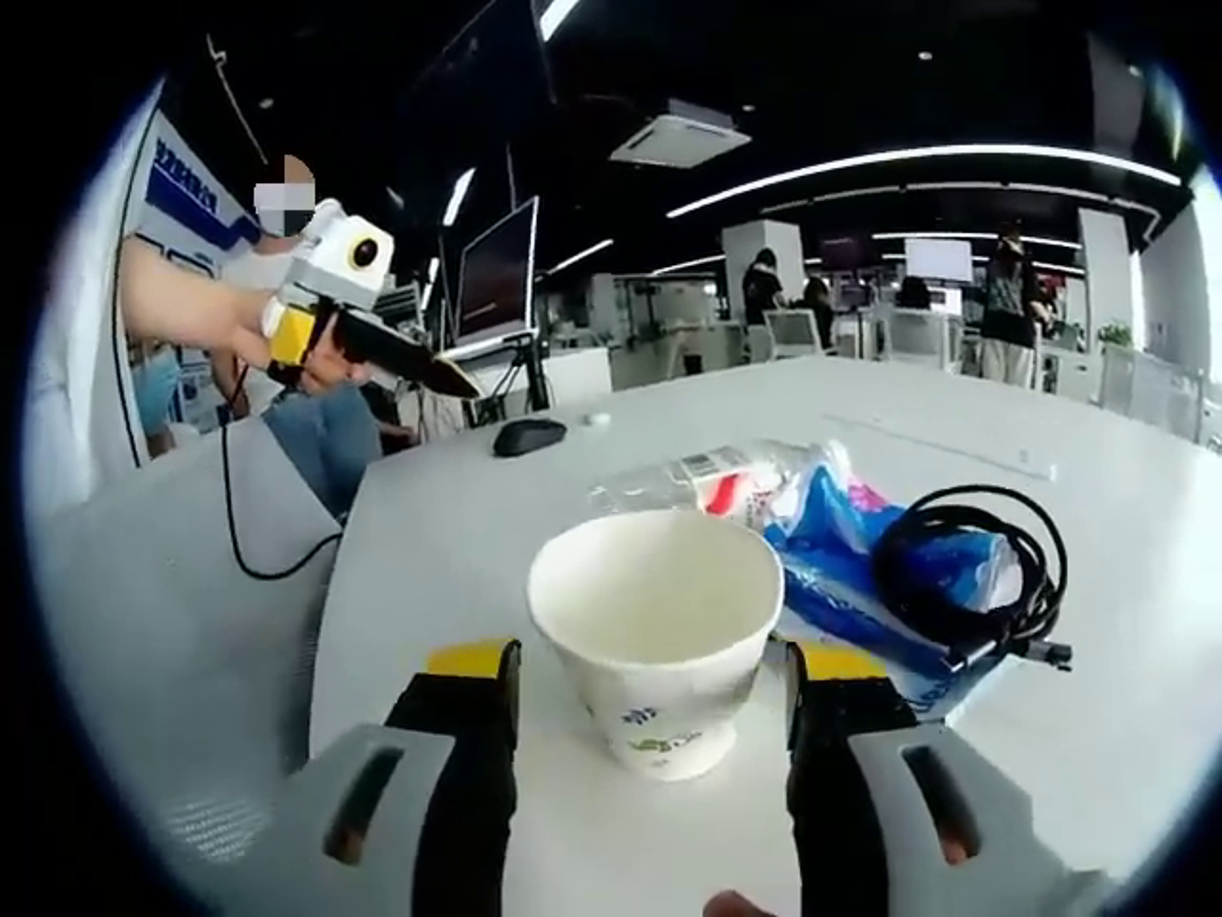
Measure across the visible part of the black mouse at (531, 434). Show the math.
Physical size ≈ 9.2 cm
Opposite edges: (496, 442), (565, 428)
Apparent size = √((565 − 496)² + (442 − 428)²) = 70 px
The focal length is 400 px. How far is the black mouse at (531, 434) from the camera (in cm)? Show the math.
Distance from the camera = focal length × physical size / apparent size = 400 × 9.2 / 70 = 52.6 cm
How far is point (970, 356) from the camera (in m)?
2.130
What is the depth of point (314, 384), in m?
0.233
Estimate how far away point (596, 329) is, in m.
5.074
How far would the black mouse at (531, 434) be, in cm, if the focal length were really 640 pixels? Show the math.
Distance from the camera = focal length × physical size / apparent size = 640 × 9.2 / 70 = 84.1 cm
